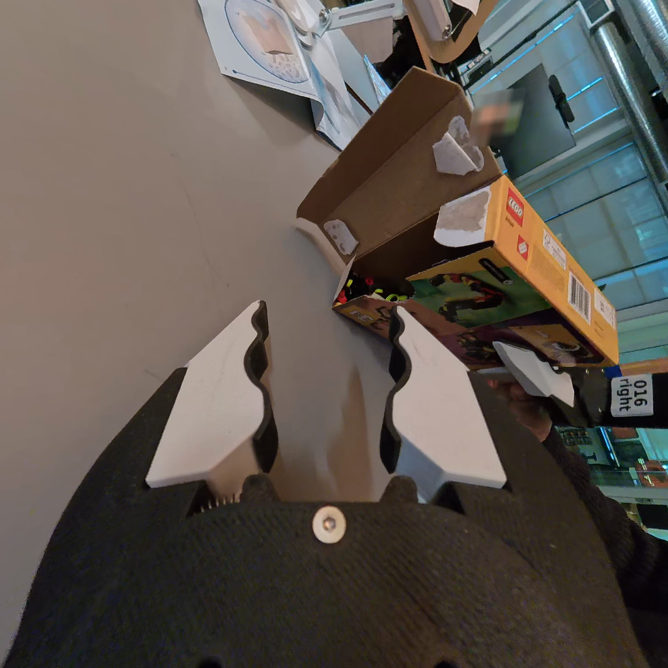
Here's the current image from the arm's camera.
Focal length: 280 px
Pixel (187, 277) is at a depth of 15cm.
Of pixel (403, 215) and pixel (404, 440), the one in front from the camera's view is pixel (404, 440).
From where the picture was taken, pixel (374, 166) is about 18cm away.
